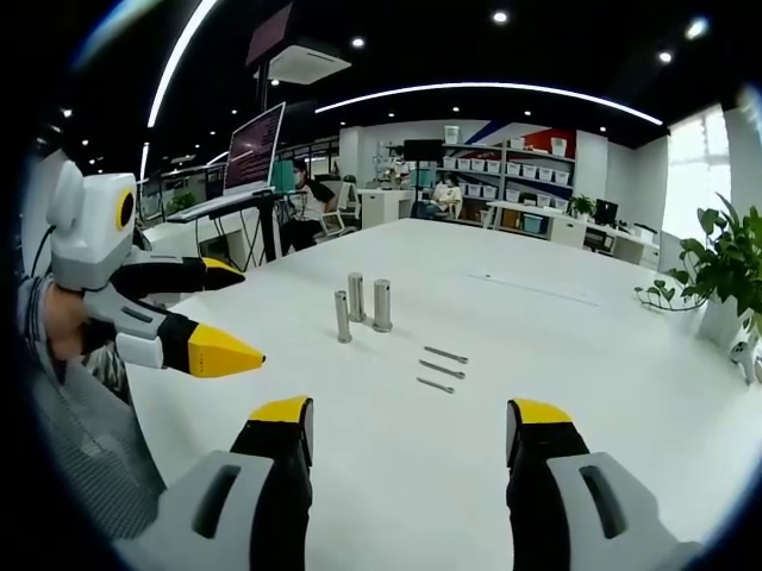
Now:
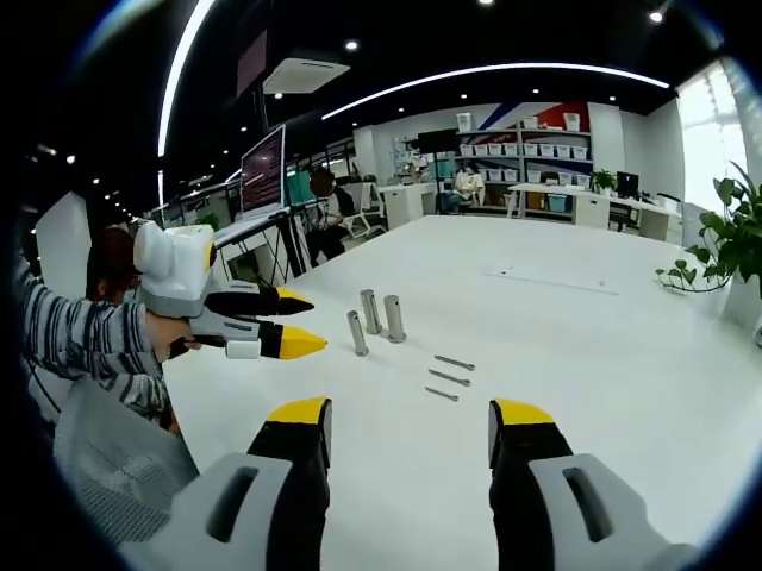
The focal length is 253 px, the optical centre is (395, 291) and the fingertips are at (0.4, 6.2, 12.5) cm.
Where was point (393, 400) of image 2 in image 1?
[381, 390]
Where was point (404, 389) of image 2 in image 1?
[392, 379]
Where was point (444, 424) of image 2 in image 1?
[436, 416]
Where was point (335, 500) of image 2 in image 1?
[316, 498]
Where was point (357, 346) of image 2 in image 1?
[341, 332]
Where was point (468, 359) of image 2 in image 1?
[460, 352]
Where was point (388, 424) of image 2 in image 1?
[378, 415]
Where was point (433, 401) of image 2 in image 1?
[425, 392]
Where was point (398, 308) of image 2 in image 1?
[388, 294]
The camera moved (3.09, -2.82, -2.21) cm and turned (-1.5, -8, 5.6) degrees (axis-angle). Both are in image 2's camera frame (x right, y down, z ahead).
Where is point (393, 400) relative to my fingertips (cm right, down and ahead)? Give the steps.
In image 1: (381, 390)
Lens distortion: small
Corrected for the turn = (381, 390) rotated by (1.5, 8, -5.6) degrees = (426, 382)
Shift in x = 426 − 393 = 33 px
Pixels from centre = 426 − 395 = 31 px
Depth = (focal length × move right − pixels from centre × move ahead) ÷ shift = (253 × 3.09 − 31 × (-2.21)) ÷ 33 = (781.77 − (-68.51)) ÷ 33 = 850.28 ÷ 33 = 25.8 cm
Right of the camera ≈ -0.3 cm
Down from the camera ≈ 11.9 cm
Offset = (right, down, depth) − fingertips = (-0.3, 11.9, 25.8) − (0.4, 6.2, 12.5) = (-0.7, 5.7, 13.3) cm
Between the fingers? no
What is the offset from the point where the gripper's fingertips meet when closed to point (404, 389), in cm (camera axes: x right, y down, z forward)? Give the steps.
In image 1: (392, 379)
Lens distortion: small
Corrected for the turn = (392, 379) rotated by (1.5, 8, -5.6) degrees = (436, 371)
Shift in x = 436 − 404 = 32 px
Pixels from centre = 436 − 395 = 41 px
Depth = (focal length × move right − pixels from centre × move ahead) ÷ shift = (253 × 3.09 − 41 × (-2.21)) ÷ 32 = (781.77 − (-90.61)) ÷ 32 = 872.38 ÷ 32 = 27.3 cm
Right of the camera ≈ 0.9 cm
Down from the camera ≈ 11.2 cm
Offset = (right, down, depth) − fingertips = (0.9, 11.2, 27.3) − (0.4, 6.2, 12.5) = (0.5, 5.0, 14.8) cm
Between the fingers? no
